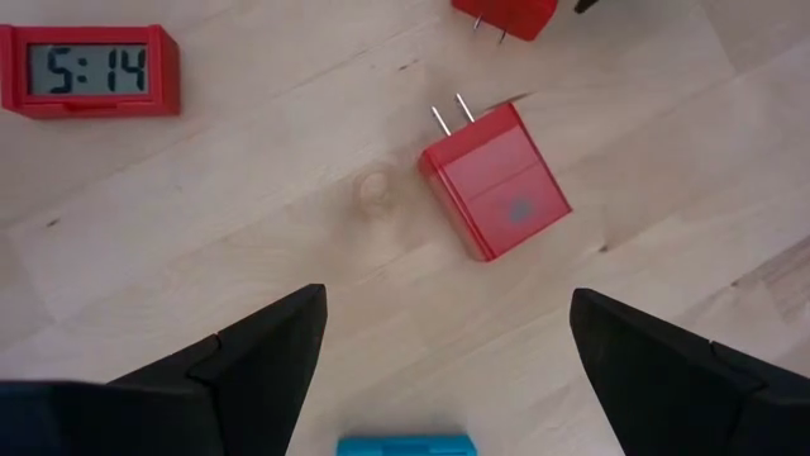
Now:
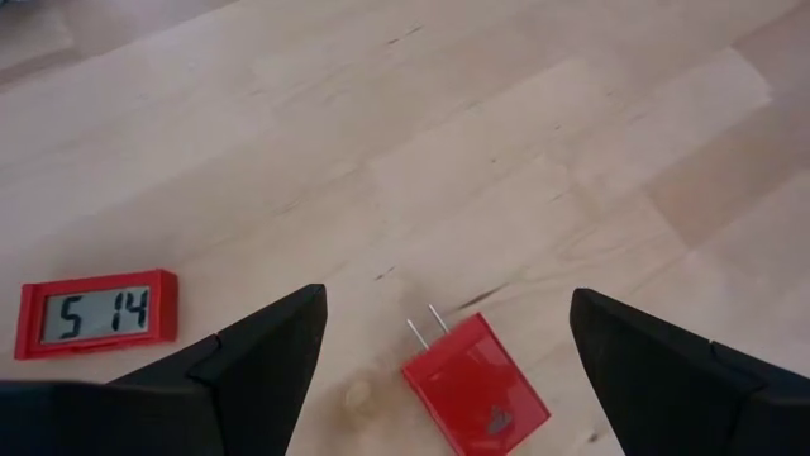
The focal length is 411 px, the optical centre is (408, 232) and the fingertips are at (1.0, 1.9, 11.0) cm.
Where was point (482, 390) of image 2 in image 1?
[504, 176]
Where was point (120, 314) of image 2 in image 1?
[116, 73]
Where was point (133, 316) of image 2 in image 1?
[130, 76]
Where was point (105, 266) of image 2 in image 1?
[92, 24]
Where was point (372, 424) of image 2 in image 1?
[387, 215]
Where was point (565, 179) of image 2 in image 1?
out of view
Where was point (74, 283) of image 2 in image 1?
[58, 31]
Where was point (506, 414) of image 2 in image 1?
[527, 203]
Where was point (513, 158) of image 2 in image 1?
out of view
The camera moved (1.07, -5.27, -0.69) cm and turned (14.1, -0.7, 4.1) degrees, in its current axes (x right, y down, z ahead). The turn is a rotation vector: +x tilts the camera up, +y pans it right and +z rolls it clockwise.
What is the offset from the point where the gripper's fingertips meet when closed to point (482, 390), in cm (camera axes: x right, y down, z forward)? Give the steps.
Same point in image 1: (504, 176)
Lens distortion: small
Without the rotation = (504, 176) rotated by (-14.1, 0.7, -4.1) degrees = (508, 271)
Parallax in y = 271 - 390 = -119 px
Pixels from centre = 271 - 232 = 39 px
Depth = (focal length * move down - pixels from centre * move ahead) / parallax = (411 * (-5.27) - 39 * (-0.69)) / (-119) = (-2165.97 - (-26.91)) / (-119) = -2139.06 / (-119) = 18.0 cm
Right of the camera = (x - centre x) * depth / focal length = (482 - 408) * 18.0 / 411 = 3.2 cm
Down from the camera = (y - centre y) * depth / focal length = (390 - 232) * 18.0 / 411 = 6.9 cm
Offset = (right, down, depth) - fingertips = (3.2, 6.9, 18.0) - (1.0, 1.9, 11.0) = (2.2, 5.0, 7.0) cm
Would the fingertips close on that exact spot? no
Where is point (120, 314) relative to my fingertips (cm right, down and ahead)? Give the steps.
Same point in image 1: (116, 73)
Lens distortion: small
Without the rotation = (116, 73) rotated by (-14.1, 0.7, -4.1) degrees = (133, 201)
Parallax in y = 201 - 314 = -113 px
Pixels from centre = 201 - 232 = -31 px
Depth = (focal length * move down - pixels from centre * move ahead) / parallax = (411 * (-5.27) - (-31) * (-0.69)) / (-113) = (-2165.97 - 21.39) / (-113) = -2187.36 / (-113) = 19.4 cm
Right of the camera ≈ -13.8 cm
Down from the camera ≈ 4.0 cm
Offset = (right, down, depth) - fingertips = (-13.8, 4.0, 19.4) - (1.0, 1.9, 11.0) = (-14.8, 2.1, 8.4) cm
Would the fingertips close on that exact spot? no
